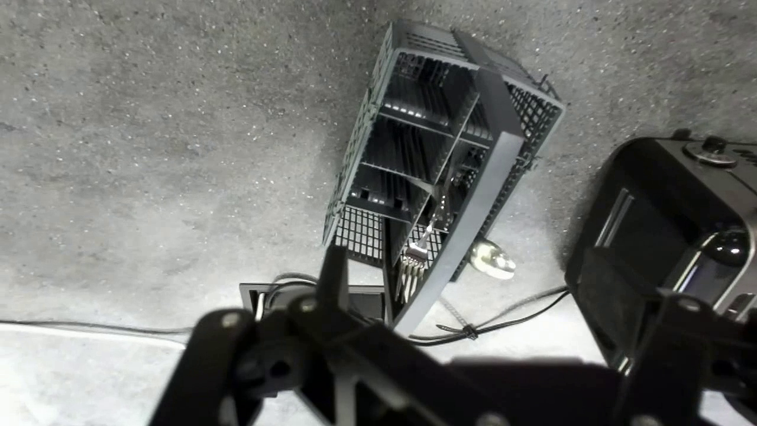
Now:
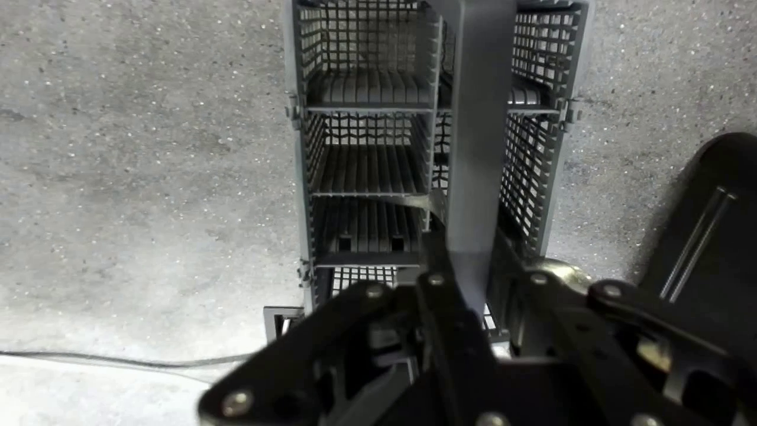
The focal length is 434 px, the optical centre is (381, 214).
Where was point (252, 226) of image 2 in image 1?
[223, 217]
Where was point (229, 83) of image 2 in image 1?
[193, 98]
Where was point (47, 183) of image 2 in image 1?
[40, 183]
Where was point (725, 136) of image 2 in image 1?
[635, 141]
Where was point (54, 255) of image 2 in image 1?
[52, 242]
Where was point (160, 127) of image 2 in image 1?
[135, 136]
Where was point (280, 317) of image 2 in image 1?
[255, 292]
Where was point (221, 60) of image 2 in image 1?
[184, 80]
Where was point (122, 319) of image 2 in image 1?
[116, 294]
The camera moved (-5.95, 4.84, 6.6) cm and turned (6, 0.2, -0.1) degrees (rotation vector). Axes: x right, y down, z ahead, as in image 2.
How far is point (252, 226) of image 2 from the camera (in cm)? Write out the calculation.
In image 1: (223, 217)
Lens distortion: small
Corrected for the turn = (223, 217) rotated by (-6, -0.2, 0.1) degrees = (220, 262)
Parallax in y = 262 - 226 = 36 px
Pixels from centre = 262 - 214 = 48 px
Depth = (focal length * move down - pixels from centre * move ahead) / parallax = (434 * 4.84 - 48 * 6.6) / 36 = (2100.56 - 316.8) / 36 = 1783.76 / 36 = 49.5 cm
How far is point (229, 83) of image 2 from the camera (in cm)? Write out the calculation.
In image 1: (193, 98)
Lens distortion: small
Corrected for the turn = (193, 98) rotated by (-6, -0.2, 0.1) degrees = (196, 145)
Parallax in y = 145 - 83 = 62 px
Pixels from centre = 145 - 214 = -69 px
Depth = (focal length * move down - pixels from centre * move ahead) / parallax = (434 * 4.84 - (-69) * 6.6) / 62 = (2100.56 - (-455.4)) / 62 = 2555.96 / 62 = 41.2 cm
